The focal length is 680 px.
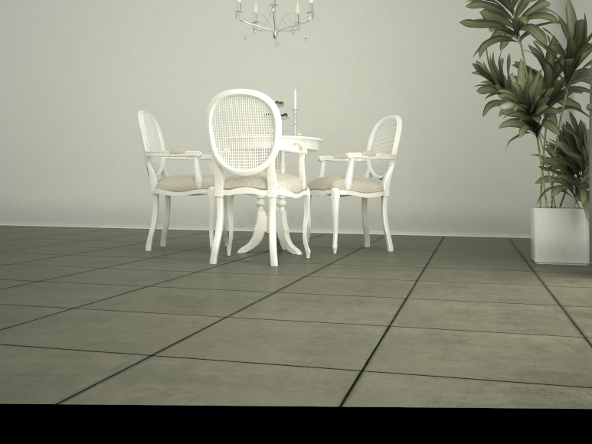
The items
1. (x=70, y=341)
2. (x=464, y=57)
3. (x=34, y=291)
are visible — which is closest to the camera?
(x=70, y=341)

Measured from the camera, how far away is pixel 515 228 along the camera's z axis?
6793mm

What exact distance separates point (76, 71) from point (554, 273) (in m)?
6.15

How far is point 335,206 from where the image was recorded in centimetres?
491

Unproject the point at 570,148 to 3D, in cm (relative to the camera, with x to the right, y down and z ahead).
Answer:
(174, -46, 423)

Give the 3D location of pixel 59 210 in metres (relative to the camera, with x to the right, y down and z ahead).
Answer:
(-2.80, -0.14, 8.08)

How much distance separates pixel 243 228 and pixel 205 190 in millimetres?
2609

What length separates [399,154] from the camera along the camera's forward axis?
704 centimetres

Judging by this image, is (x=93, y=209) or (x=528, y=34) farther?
(x=93, y=209)

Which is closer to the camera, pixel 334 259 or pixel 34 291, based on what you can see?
pixel 34 291

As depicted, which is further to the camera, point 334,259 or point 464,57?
point 464,57

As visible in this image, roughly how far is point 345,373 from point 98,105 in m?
6.84

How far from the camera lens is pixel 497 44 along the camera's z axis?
6.74m

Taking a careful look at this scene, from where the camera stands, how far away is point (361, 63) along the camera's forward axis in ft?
23.3

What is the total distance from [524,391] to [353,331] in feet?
2.42

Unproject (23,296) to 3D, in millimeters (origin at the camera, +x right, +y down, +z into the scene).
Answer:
(-1145, 309, 2918)

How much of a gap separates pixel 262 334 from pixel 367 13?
5.56 meters

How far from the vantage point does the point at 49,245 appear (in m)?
5.47

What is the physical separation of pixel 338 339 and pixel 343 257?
8.33ft

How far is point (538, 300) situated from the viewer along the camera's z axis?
2.91 metres

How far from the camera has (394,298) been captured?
2945 millimetres

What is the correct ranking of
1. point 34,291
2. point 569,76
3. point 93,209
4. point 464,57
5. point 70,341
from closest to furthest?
1. point 70,341
2. point 34,291
3. point 569,76
4. point 464,57
5. point 93,209

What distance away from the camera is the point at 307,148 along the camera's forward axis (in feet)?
15.6
